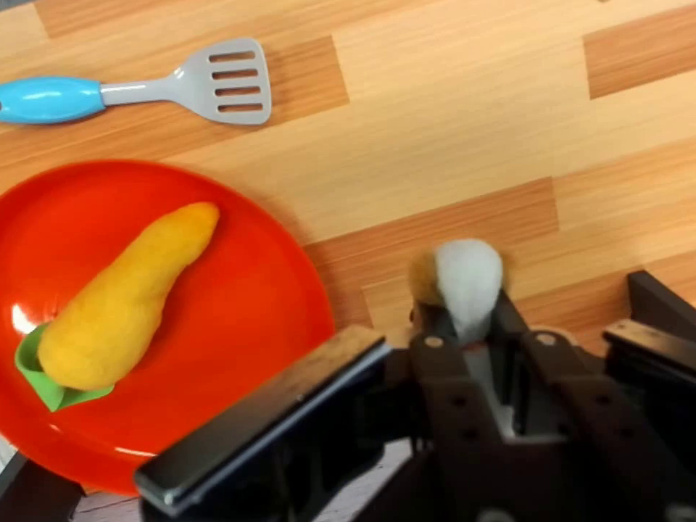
lens-to-shallow red bowl near (x=248, y=310) distance = 27.6 cm
d(the shallow red bowl near (x=248, y=310), the yellow toy vegetable near (x=96, y=338)) = 7.1 cm
the yellow toy vegetable near (x=96, y=338) grip opening = 3.3 cm
